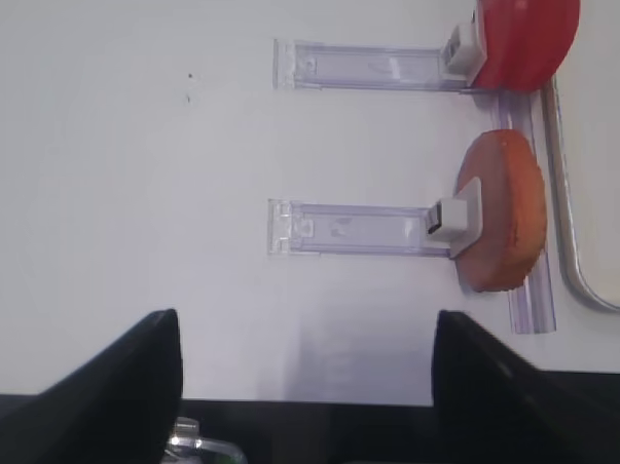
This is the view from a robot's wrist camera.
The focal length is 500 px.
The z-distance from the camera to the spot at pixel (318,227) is 14 inches.
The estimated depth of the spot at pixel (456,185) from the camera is 14 inches.
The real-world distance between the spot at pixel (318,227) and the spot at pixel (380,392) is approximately 5 inches.
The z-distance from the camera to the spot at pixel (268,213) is 14 inches.
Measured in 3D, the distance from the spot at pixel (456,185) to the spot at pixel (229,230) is 6 inches.
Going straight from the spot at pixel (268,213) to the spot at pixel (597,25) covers 12 inches.
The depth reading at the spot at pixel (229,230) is 14 inches.
